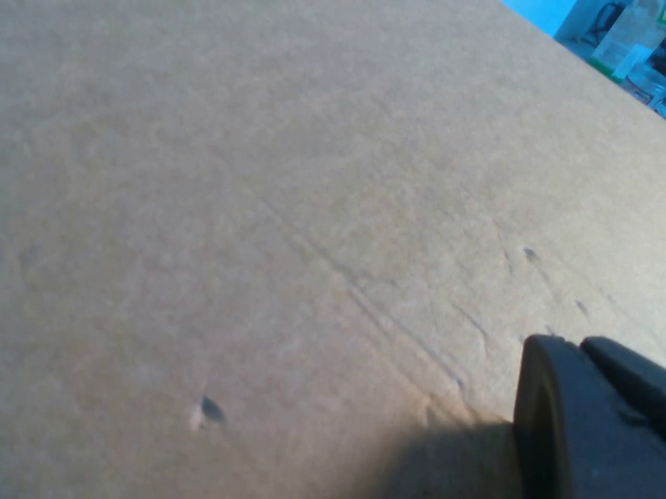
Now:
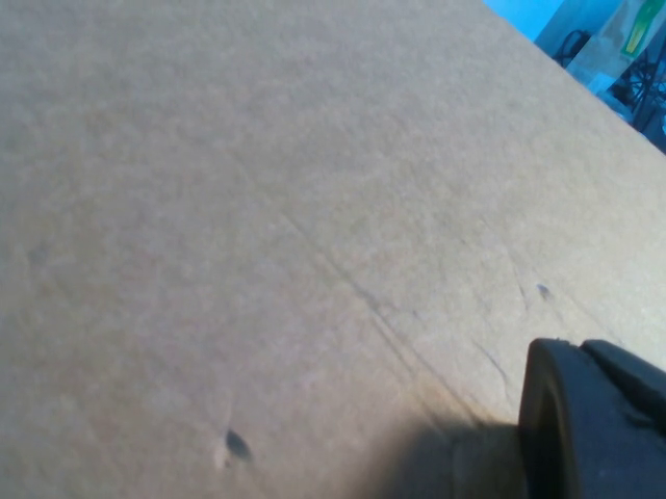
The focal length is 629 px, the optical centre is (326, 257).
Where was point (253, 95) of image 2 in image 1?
[232, 93]
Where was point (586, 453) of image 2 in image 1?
on the gripper
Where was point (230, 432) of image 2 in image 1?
[205, 399]
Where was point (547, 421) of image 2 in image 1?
on the gripper
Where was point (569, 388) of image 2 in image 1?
on the gripper
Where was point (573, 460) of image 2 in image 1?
on the gripper
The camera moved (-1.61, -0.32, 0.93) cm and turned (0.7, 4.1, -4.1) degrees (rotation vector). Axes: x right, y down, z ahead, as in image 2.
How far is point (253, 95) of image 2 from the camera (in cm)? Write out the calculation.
Same point in image 1: (232, 93)
Lens distortion: small
Without the rotation = (232, 93) rotated by (-0.7, -4.1, 4.1) degrees = (198, 91)
Disparity in x = 198 − 253 = -55 px
Pixels from centre = 198 − 326 = -128 px
Depth = (focal length × move right − pixels from centre × move ahead) ÷ disparity = (629 × (-1.61) − (-128) × 0.93) ÷ (-55) = (-1012.69 − (-119.04)) ÷ (-55) = -893.65 ÷ (-55) = 16.2 cm
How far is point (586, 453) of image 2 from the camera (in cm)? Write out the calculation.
Same point in image 1: it moves with the camera, so can't triangulate
Depth by eye ≈ 7.7 cm
